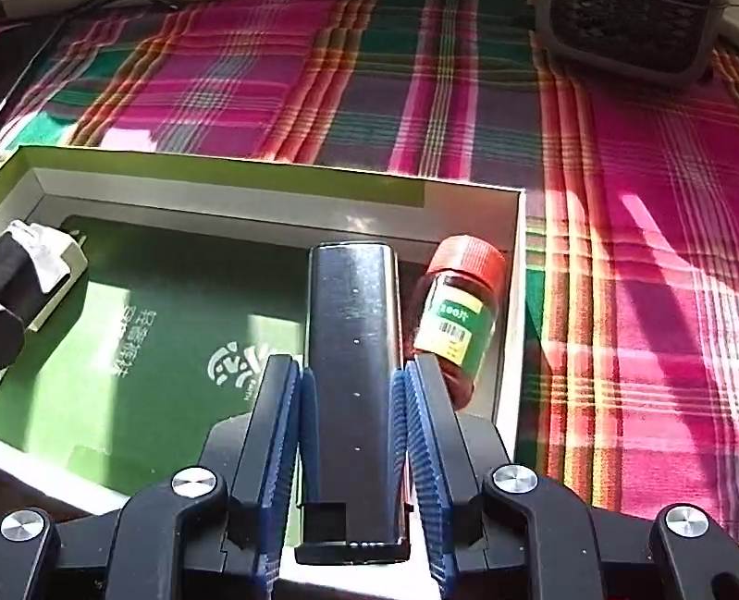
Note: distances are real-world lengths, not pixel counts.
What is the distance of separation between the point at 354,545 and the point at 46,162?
0.787 ft

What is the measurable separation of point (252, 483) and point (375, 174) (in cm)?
14.9

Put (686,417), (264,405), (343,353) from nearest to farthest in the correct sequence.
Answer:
(264,405) → (343,353) → (686,417)

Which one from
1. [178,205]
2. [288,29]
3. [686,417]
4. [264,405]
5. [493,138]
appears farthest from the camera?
[288,29]

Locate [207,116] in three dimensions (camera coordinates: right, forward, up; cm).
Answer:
(-9.1, 29.8, 10.1)

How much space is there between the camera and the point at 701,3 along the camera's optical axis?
24.7 centimetres

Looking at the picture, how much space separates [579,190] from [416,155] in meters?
0.08

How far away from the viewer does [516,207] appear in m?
0.20

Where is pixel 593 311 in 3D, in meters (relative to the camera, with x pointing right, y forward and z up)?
(0.089, 0.214, -0.006)

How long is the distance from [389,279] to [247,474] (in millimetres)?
67

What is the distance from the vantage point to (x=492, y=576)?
7.1 cm

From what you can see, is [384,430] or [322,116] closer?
[384,430]

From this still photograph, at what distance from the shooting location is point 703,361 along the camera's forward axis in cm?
19.7

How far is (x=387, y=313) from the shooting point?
0.13 metres

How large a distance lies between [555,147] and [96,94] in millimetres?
281

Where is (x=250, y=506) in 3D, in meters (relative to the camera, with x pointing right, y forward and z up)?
(-0.017, 0.079, -0.031)

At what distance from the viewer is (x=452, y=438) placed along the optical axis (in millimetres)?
93

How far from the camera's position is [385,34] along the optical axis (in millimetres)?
341

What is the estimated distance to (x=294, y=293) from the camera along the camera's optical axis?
8.70 inches

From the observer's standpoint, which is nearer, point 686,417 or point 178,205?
point 686,417

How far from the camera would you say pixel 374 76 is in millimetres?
314

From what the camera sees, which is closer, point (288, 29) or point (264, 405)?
point (264, 405)

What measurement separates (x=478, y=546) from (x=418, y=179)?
0.507 feet
